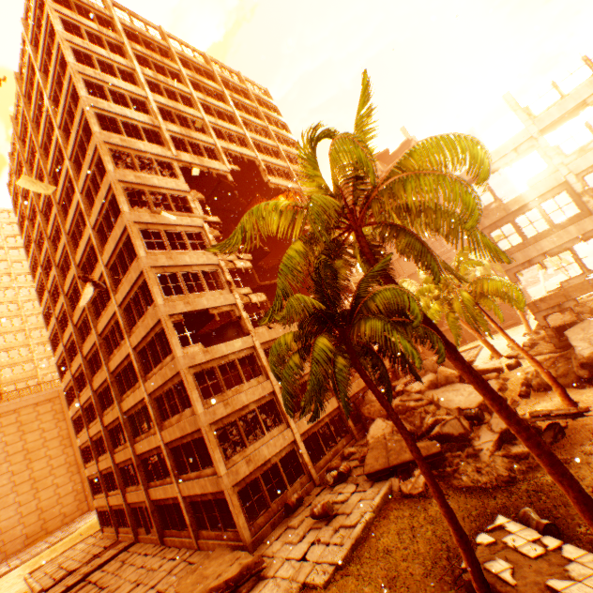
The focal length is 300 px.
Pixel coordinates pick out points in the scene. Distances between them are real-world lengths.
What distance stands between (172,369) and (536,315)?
21429mm

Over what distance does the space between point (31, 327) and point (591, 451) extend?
246ft

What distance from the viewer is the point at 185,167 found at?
78.1 feet

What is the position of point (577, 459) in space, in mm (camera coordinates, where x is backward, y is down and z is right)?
(-10751, 5821, 10043)

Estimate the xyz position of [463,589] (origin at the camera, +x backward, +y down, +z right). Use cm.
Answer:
(-780, 762, 433)

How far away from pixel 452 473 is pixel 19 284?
75.8 m

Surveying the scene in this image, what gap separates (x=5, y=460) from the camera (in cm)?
3995

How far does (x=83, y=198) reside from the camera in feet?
69.8

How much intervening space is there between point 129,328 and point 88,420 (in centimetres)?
1526

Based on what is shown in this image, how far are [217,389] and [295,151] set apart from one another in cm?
2978

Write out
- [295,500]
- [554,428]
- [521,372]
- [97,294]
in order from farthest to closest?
[97,294], [521,372], [295,500], [554,428]

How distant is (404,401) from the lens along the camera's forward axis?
20831 millimetres

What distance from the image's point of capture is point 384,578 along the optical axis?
8.82 m

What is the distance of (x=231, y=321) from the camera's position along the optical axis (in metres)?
25.3

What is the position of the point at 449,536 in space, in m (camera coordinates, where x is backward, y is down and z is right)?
(-9.45, 7.55, 4.83)

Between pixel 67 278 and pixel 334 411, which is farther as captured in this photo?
pixel 67 278

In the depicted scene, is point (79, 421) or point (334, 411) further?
point (79, 421)

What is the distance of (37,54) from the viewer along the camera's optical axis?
79.4 ft

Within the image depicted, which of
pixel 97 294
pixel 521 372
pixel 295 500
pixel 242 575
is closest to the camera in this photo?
pixel 242 575

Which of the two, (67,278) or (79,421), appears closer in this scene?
(67,278)

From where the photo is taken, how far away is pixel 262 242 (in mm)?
35225

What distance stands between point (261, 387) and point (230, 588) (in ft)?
28.1

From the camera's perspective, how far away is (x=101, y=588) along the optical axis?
1686cm
